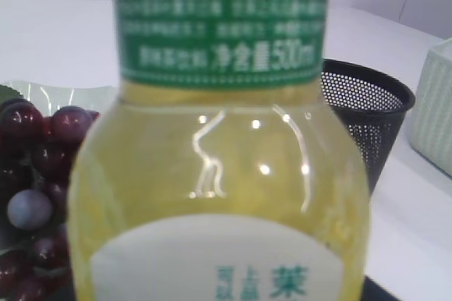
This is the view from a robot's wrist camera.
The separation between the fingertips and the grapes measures 0.100 m.
